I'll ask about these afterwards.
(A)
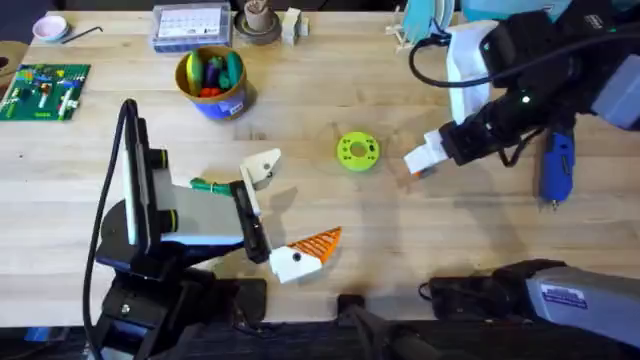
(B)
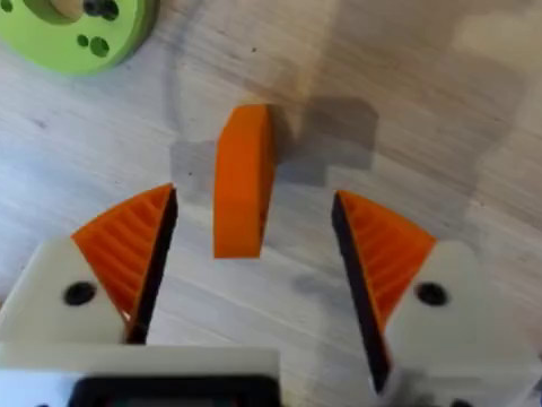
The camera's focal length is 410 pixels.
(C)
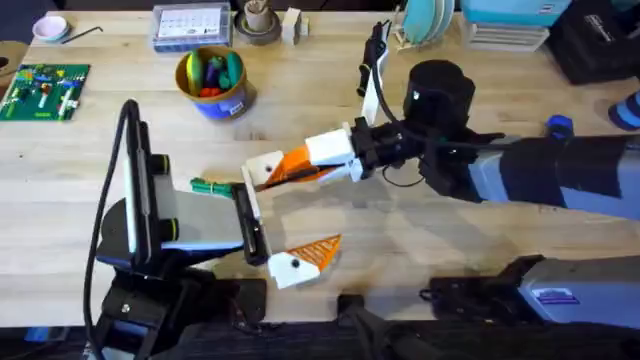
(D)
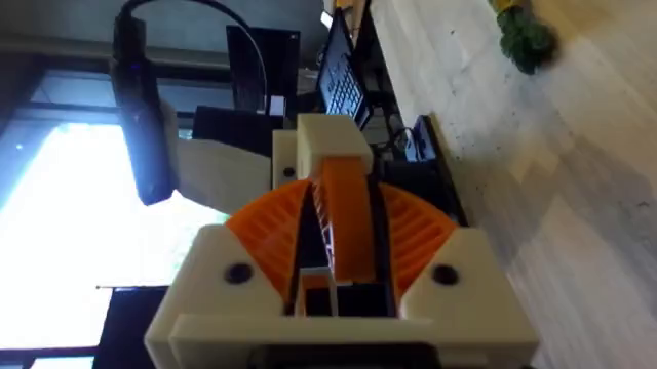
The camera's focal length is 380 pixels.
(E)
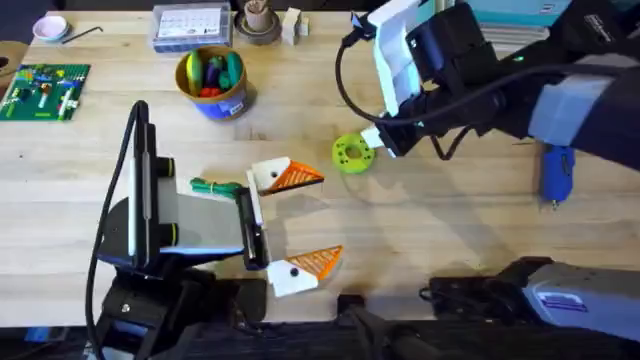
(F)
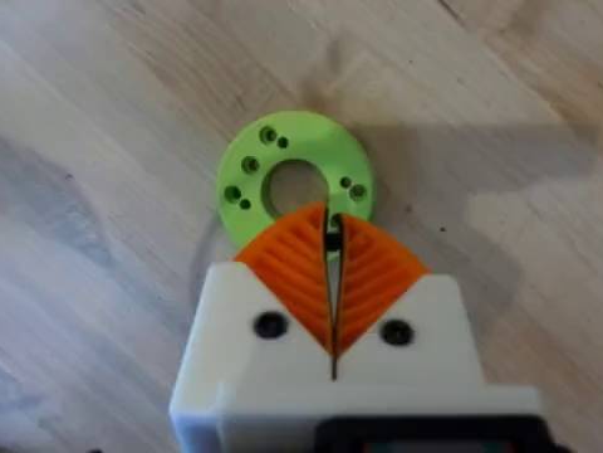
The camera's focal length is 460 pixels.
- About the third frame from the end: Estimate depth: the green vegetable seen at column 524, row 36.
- 27.5 cm
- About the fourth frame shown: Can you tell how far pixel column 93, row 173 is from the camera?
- 280.5 cm
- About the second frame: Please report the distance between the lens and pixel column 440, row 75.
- 21.6 cm
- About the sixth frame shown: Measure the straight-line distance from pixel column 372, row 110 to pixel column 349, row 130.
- 1.7 cm
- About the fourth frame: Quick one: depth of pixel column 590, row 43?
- 24.0 cm
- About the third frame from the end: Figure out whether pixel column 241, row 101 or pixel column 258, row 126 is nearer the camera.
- pixel column 258, row 126
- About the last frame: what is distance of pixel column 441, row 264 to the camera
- 26.9 cm
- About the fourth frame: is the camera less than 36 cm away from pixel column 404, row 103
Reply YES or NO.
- NO
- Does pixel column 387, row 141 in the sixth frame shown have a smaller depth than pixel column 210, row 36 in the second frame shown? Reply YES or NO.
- NO
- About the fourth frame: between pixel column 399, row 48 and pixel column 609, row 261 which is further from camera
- pixel column 399, row 48
